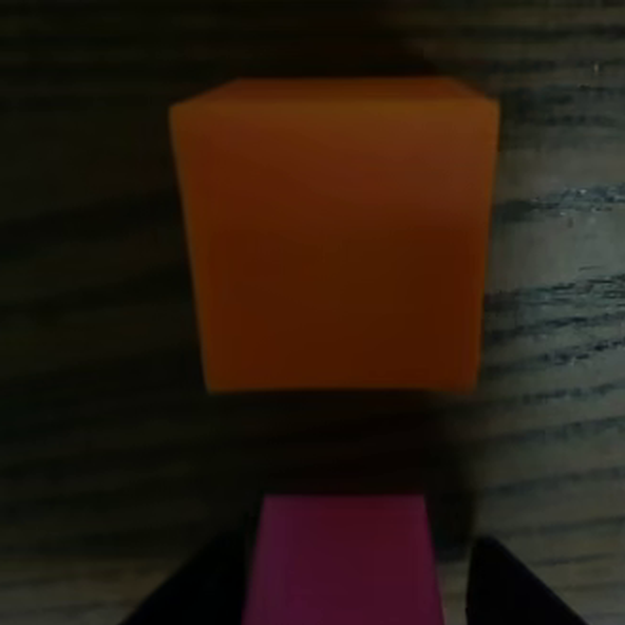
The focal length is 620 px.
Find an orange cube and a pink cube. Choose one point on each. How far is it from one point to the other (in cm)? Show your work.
Orange cube: pixel (335, 168), depth ~ 5.2 cm
Pink cube: pixel (344, 610), depth ~ 7.8 cm
Offset across the image ~ 4.9 cm
Depth offset = 7.8 - 5.2 = 2.6 cm
Distance = sqrt(offset across the image**2 + depth offset**2) = sqrt(4.9**2 + 2.6**2) = 5.5 cm
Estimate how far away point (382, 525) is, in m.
0.091
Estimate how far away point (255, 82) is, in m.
0.067
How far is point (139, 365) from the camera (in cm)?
8.7
